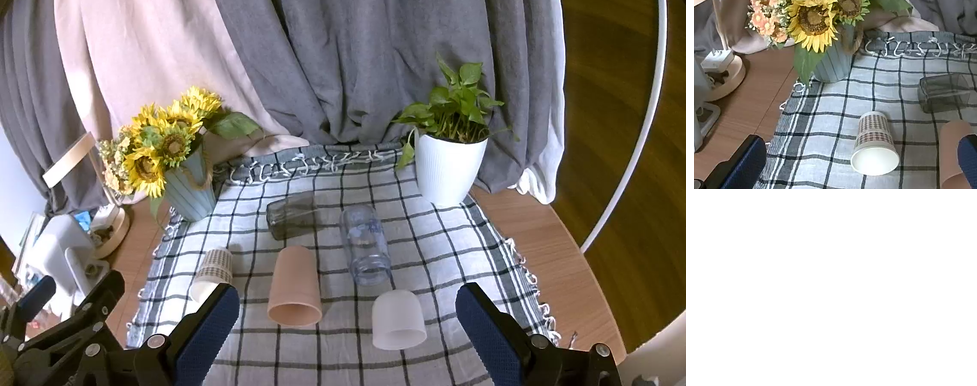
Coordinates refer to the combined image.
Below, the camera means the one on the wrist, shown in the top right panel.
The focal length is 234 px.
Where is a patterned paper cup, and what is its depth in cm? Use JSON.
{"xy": [874, 143], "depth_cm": 32.6}
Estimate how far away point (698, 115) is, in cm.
46.5
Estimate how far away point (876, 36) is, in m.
0.618
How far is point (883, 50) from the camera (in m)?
0.616
